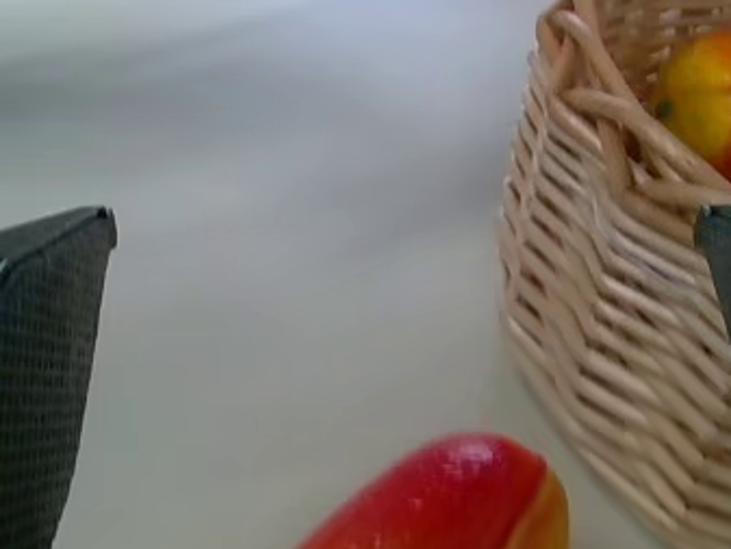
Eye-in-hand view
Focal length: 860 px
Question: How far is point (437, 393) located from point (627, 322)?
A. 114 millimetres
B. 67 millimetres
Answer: B

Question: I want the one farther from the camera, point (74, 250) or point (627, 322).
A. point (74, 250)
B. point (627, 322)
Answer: B

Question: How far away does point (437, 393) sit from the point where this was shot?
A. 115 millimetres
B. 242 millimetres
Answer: B

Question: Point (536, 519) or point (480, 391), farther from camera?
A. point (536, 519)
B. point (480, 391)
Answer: B

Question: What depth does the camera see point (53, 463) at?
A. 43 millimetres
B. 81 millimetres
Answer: B

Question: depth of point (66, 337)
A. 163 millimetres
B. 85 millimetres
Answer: B

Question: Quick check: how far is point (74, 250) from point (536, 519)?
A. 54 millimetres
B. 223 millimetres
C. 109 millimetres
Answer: C

